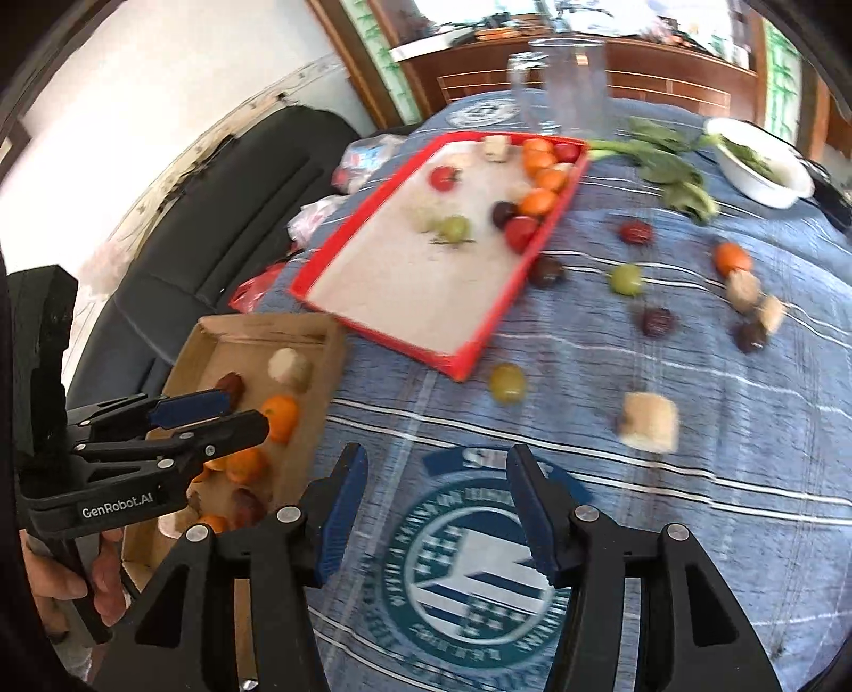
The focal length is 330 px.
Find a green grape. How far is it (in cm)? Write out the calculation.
Location: (507, 382)
Edge pixels: (508, 363), (508, 403)
Span in the image = 403 − 363 = 40 px
Real span ≈ 2.4 cm
Distance = focal length × real span ÷ span in the image = 330 × 2.4 ÷ 40 = 19.8 cm
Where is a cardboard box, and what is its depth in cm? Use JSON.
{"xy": [223, 344], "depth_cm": 31.9}
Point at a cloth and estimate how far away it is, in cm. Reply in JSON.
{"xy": [436, 599], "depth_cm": 15.6}
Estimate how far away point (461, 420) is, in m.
0.206
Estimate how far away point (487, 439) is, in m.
0.194
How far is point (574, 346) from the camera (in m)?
0.203
